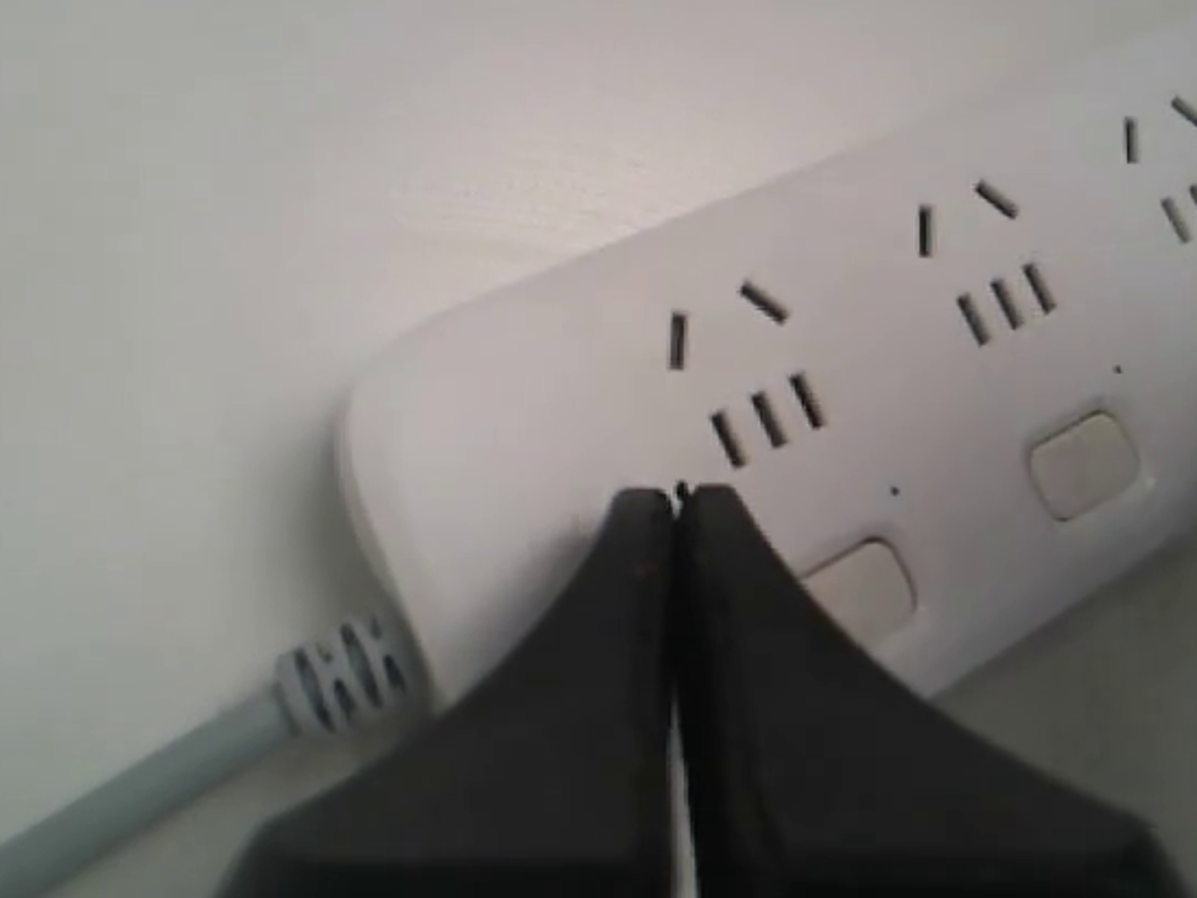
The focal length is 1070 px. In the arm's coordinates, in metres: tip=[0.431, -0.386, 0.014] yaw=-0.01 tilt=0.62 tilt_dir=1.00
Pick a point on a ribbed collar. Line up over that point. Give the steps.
Ribbed collar: at (350, 682)
Spot straight below the gripper: (575, 583)
Offset right in the image ~ -0.032 m
Offset up in the image ~ -0.010 m
Image right, in the arm's axes = (cos(yaw), sin(yaw)) = (cos(-0.01), sin(-0.01)) = (1.000, -0.010)
Image up, in the arm's axes = (-sin(yaw), cos(yaw)) = (0.010, 1.000)
Move = offset right * image right + offset up * image up = -0.032 * (1.000, -0.010) + (-0.010) * (0.010, 1.000) = (-0.032, -0.010) m
Target = tip + move = (0.431, -0.386) + (-0.032, -0.010) = (0.399, -0.396) m
Length of the move = sqrt((-0.032)**2 + (-0.010)**2) = 0.034 m
Already lined up (within 0.02 m)? 0.034 >= 0.02, so no
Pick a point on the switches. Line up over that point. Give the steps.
Switches: at (1091, 464)
Spot straight below the gripper: (575, 583)
Offset right in the image ~ 0.072 m
Offset up in the image ~ 0.018 m
Image right, in the arm's axes = (cos(yaw), sin(yaw)) = (cos(-0.01), sin(-0.01)) = (1.000, -0.010)
Image up, in the arm's axes = (-sin(yaw), cos(yaw)) = (0.010, 1.000)
Move = offset right * image right + offset up * image up = 0.072 * (1.000, -0.010) + 0.018 * (0.010, 1.000) = (0.072, 0.017) m
Target = tip + move = (0.431, -0.386) + (0.072, 0.017) = (0.503, -0.369) m
Length of the move = sqrt(0.072**2 + 0.017**2) = 0.074 m
Already lined up (within 0.02 m)? 0.074 >= 0.02, so no
